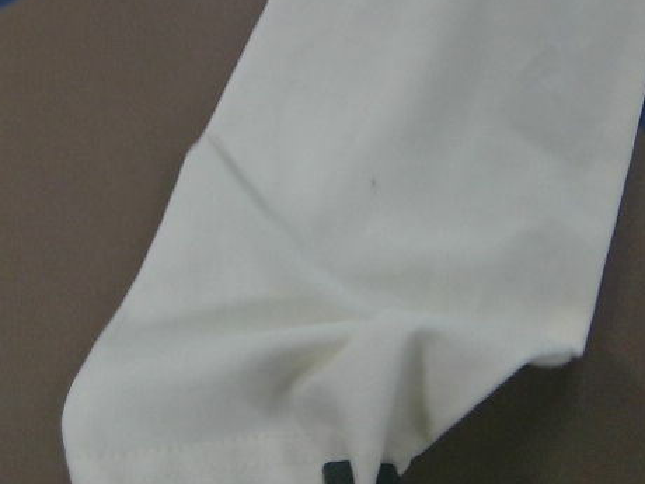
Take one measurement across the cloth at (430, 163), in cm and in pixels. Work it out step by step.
Real span ≈ 13.0 cm
Endpoints: (237, 67), (605, 251)
Span in pixels = √((605 - 237)² + (251 - 67)²) = 411 px
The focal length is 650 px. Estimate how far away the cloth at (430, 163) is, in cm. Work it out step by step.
Depth = focal length · real span / span in pixels = 650 · 13.0 / 411 = 20.6 cm
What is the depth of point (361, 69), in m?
0.219
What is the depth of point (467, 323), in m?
0.178
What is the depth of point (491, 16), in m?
0.223
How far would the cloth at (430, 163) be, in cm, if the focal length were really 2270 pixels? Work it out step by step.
Depth = focal length · real span / span in pixels = 2270 · 13.0 / 411 = 71.8 cm
